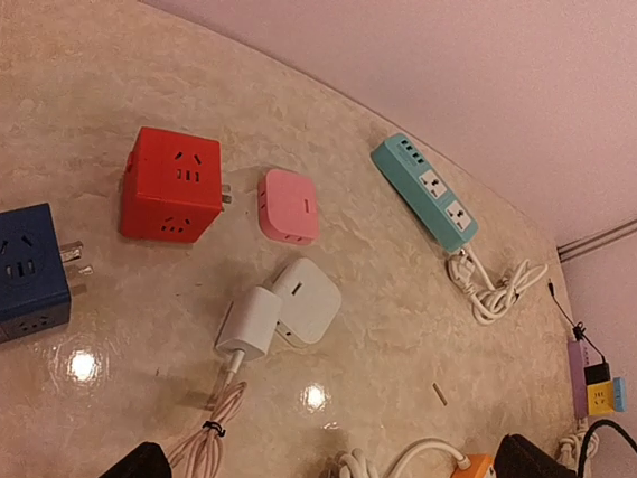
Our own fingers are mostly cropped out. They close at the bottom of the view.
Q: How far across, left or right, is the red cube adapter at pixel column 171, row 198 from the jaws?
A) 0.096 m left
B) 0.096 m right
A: A) 0.096 m left
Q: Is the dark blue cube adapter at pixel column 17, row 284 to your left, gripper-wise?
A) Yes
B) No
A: A) Yes
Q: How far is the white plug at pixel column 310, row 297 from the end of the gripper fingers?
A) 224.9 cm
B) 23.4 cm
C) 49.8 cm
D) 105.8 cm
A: B) 23.4 cm
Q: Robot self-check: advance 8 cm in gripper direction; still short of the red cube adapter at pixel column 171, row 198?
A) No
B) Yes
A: B) Yes
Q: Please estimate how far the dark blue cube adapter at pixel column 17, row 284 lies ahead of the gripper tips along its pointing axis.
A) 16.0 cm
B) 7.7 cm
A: B) 7.7 cm
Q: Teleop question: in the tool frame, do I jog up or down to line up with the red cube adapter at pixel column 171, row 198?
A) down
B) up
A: B) up
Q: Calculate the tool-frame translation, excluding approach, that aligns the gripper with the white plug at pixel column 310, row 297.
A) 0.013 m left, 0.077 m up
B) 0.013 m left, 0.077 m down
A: B) 0.013 m left, 0.077 m down
